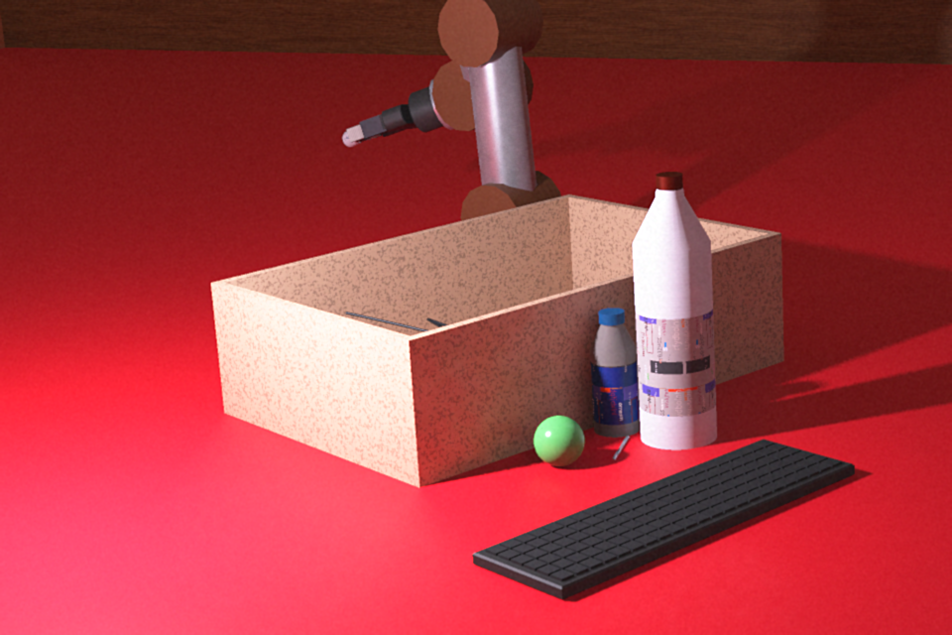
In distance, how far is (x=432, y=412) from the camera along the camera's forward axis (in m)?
2.141

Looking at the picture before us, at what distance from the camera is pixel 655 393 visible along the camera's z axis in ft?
7.227

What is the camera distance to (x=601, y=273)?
272.8cm

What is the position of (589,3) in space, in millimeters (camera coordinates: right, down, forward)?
(302, -834, 5152)

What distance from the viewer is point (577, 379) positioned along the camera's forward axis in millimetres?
2275

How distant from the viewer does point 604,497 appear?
2.083m

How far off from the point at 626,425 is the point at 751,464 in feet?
0.675

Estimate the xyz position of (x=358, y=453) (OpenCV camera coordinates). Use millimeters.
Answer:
(-135, 157, 2228)

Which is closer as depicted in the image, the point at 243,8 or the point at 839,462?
the point at 839,462

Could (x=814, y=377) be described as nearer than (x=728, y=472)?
No

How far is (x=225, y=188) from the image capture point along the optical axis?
12.537 ft

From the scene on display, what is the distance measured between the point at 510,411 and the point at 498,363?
0.062 metres

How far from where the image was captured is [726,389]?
7.909 feet

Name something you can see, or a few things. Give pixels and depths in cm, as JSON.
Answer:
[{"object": "bottle", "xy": [614, 377], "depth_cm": 224.6}, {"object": "ball", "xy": [558, 441], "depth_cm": 215.2}]

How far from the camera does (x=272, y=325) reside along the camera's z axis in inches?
91.04

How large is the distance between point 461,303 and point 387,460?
508 millimetres

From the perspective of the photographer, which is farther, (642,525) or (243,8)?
(243,8)

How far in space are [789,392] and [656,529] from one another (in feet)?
1.637
